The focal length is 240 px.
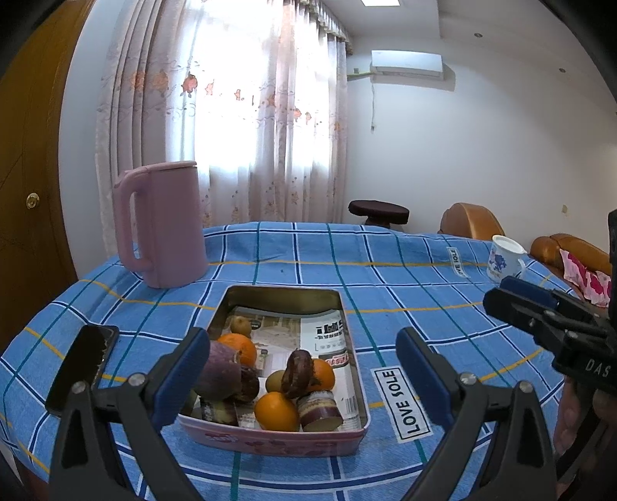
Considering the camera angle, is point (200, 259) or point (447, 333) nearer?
point (447, 333)

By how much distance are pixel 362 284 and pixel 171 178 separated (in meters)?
0.373

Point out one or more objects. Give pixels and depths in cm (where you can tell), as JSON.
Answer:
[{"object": "pink jug", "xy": [165, 227], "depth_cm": 33.5}, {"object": "purple sweet potato", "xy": [223, 374], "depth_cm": 14.3}, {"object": "black phone", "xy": [82, 366]}, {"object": "dark brown fruit", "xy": [296, 372], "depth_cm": 16.6}, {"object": "pink tin", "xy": [283, 297], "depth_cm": 30.8}]

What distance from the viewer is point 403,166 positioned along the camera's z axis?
2351mm

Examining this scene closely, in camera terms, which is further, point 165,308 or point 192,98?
point 192,98

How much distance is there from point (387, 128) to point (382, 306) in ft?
8.354

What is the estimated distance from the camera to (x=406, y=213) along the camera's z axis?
2068 mm

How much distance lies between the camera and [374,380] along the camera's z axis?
8.52 inches

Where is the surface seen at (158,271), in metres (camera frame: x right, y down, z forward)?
(-0.256, 0.033, 0.345)

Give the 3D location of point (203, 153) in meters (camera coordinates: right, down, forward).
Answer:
(-0.513, -0.487, 1.019)

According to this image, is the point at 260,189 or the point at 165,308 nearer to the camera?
the point at 165,308

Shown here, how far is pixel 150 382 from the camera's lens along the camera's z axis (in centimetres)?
5.8

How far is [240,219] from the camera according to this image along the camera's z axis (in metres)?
1.361

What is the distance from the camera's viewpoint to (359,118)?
7.788 feet

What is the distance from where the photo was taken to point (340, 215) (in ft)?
8.658

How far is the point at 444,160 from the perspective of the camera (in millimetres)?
2112

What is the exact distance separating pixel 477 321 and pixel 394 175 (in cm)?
242.4

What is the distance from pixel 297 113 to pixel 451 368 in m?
1.909
